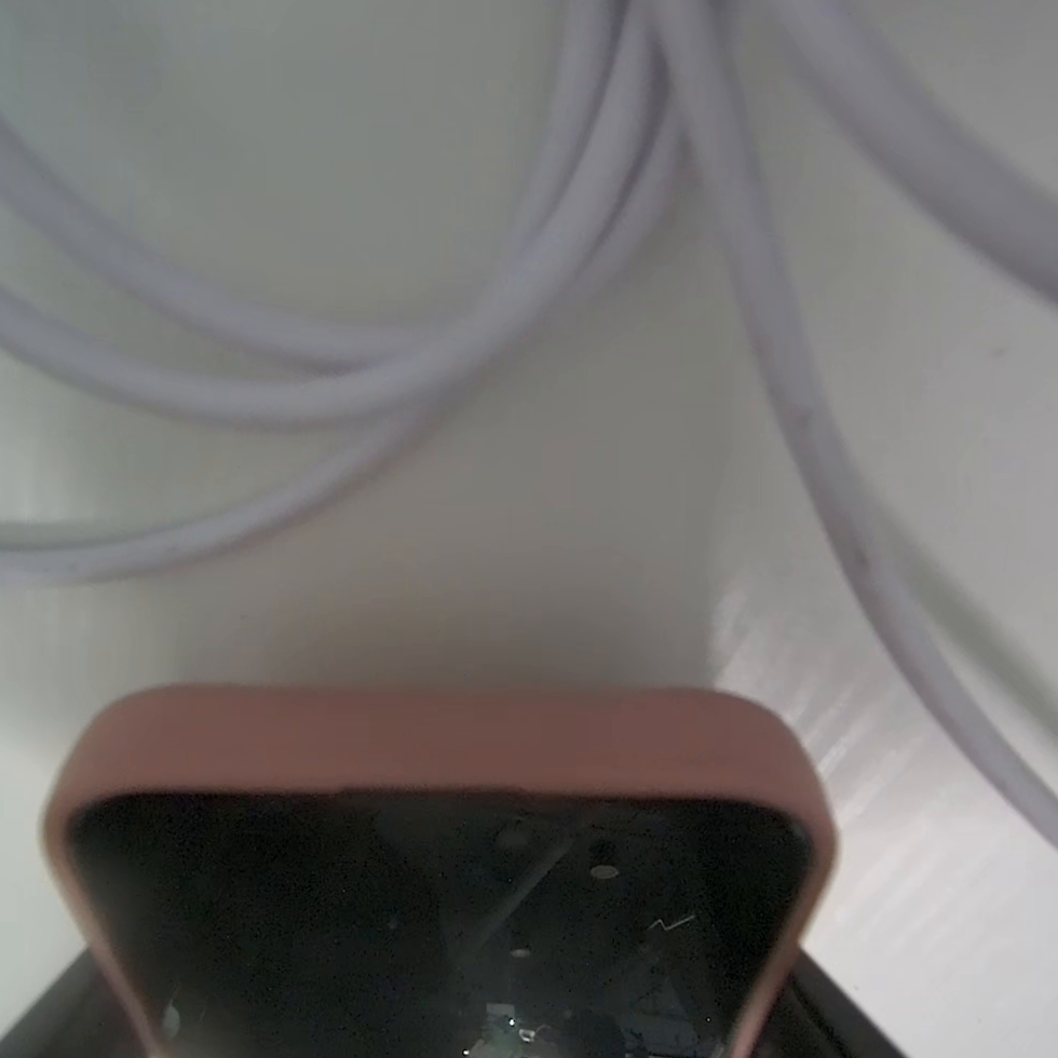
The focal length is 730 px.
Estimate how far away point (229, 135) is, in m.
0.064
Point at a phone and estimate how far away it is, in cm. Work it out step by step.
Location: (442, 918)
Opposite edges: (84, 932), (797, 938)
Apparent size = √((797 - 84)² + (938 - 932)²) = 713 px
Actual size ≈ 7.2 cm
Distance from the camera = focal length × actual size / apparent size = 730 × 7.2 / 713 = 7.4 cm
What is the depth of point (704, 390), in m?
0.074
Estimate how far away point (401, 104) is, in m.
0.063
